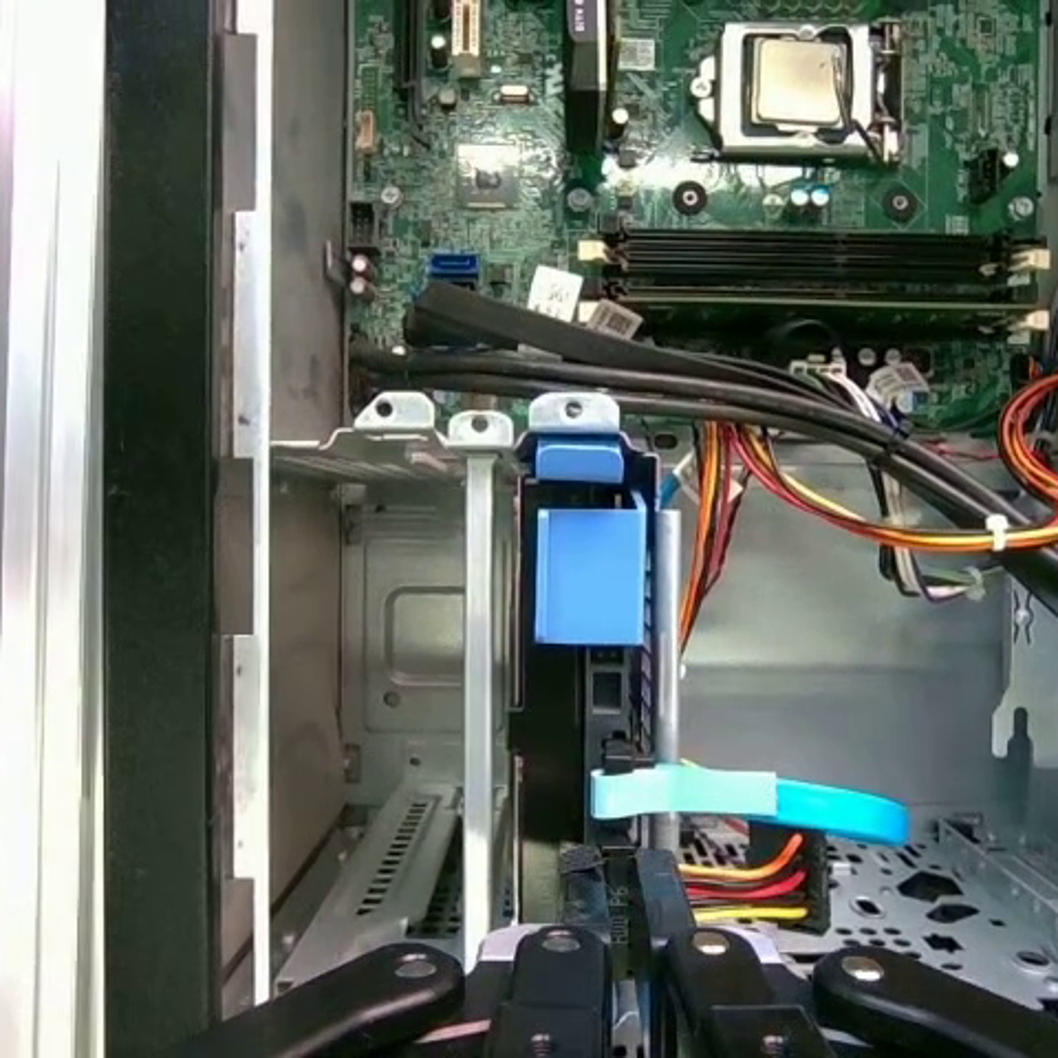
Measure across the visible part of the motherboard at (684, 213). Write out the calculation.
True span: about 24.6 cm
Opposite edges: (351, 213), (1039, 213)
Apparent span = 1039 - 351 = 688 px
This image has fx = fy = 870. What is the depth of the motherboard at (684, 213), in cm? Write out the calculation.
Distance from the camera = focal length * true span / apparent span = 870 * 24.6 / 688 = 31.1 cm
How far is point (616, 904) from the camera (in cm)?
16.8
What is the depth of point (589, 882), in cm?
17.2
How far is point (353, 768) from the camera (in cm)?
32.2
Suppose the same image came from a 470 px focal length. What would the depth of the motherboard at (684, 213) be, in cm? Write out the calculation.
Distance from the camera = focal length * true span / apparent span = 470 * 24.6 / 688 = 16.8 cm
